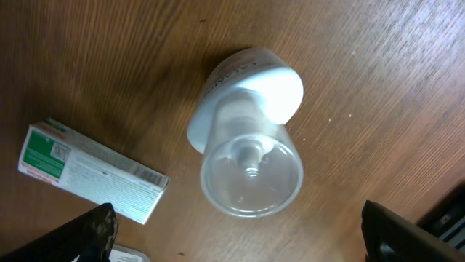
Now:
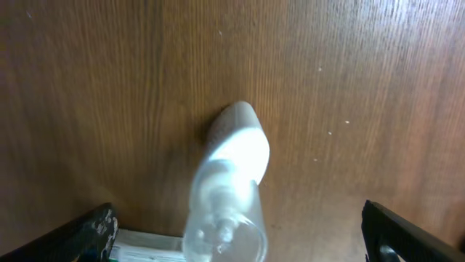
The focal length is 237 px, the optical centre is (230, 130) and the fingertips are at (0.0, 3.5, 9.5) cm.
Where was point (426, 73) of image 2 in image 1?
[438, 100]
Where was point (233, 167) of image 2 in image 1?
[263, 100]
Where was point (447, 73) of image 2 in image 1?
[452, 108]
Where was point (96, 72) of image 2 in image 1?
out of view
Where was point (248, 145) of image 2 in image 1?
[283, 87]
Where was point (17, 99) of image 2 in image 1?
out of view
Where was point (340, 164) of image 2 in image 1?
[323, 152]
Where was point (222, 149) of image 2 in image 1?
[254, 80]
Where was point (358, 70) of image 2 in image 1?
[386, 70]
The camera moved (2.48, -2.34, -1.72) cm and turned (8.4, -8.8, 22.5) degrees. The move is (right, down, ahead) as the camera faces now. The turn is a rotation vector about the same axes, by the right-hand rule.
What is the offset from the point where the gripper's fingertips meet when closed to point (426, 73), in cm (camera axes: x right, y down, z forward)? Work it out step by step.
In image 1: (438, 100)
Lens distortion: small
Without the rotation = (438, 100) rotated by (-8.4, 8.8, -22.5) degrees = (477, 38)
Shift in x = 477 − 426 = 51 px
Pixels from centre = 477 − 230 = 247 px
Depth = (focal length × move right − pixels from centre × move ahead) / shift = (237 × 2.48 − 247 × (-1.72)) / 51 = (587.76 − (-424.84)) / 51 = 1012.6 / 51 = 19.9 cm
Right of the camera ≈ 16.8 cm
Down from the camera ≈ -4.8 cm
From the fingertips = (right, down, depth) − fingertips = (16.8, -4.8, 19.9) − (0.0, 3.5, 9.5) = (16.8, -8.3, 10.4) cm
If I closed now, would that point be between the fingertips? no
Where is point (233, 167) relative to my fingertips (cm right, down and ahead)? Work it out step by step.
In image 1: (263, 100)
Lens distortion: small
Without the rotation = (263, 100) rotated by (-8.4, 8.8, -22.5) degrees = (292, 116)
Shift in x = 292 − 233 = 59 px
Pixels from centre = 292 − 230 = 62 px
Depth = (focal length × move right − pixels from centre × move ahead) / shift = (237 × 2.48 − 62 × (-1.72)) / 59 = (587.76 − (-106.64)) / 59 = 694.4 / 59 = 11.8 cm
Right of the camera = (x − centre x) × depth / focal length = (233 − 230) × 11.8 / 237 = 0.1 cm
Down from the camera = (y − centre y) × depth / focal length = (167 − 130) × 11.8 / 237 = 1.8 cm
From the fingertips = (right, down, depth) − fingertips = (0.1, 1.8, 11.8) − (0.0, 3.5, 9.5) = (0.1, -1.7, 2.3) cm
If I closed now, would that point be between the fingertips? no
